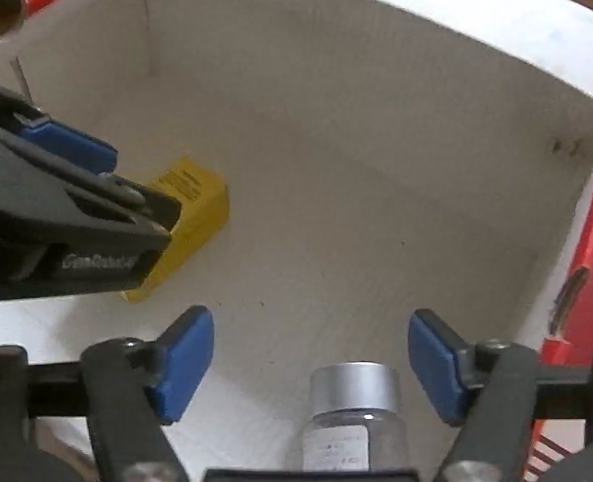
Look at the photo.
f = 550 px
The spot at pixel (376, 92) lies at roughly 10.6 inches from the camera.
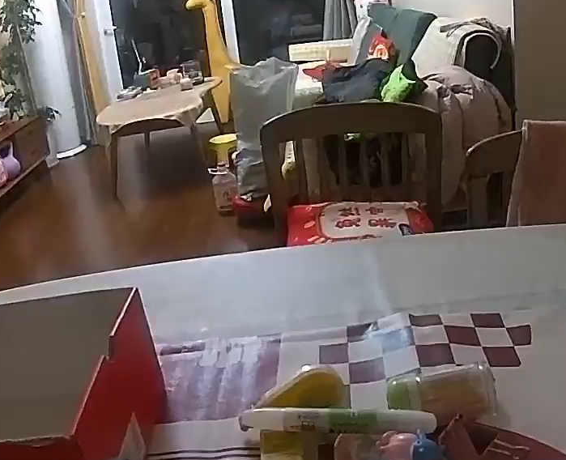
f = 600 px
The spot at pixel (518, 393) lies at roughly 18.6 inches from the camera.
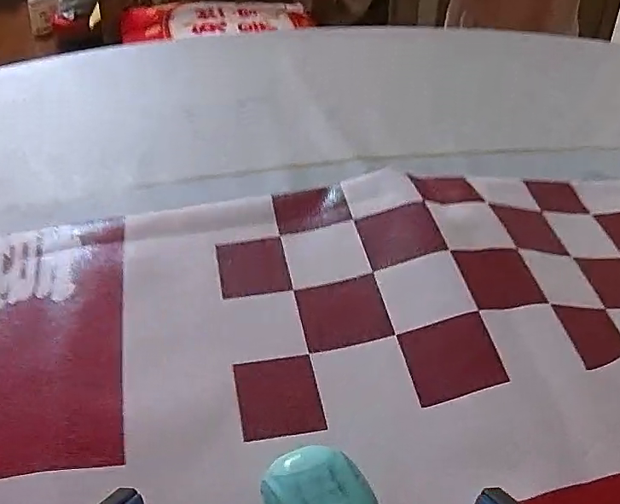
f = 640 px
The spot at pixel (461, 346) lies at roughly 8.8 inches from the camera.
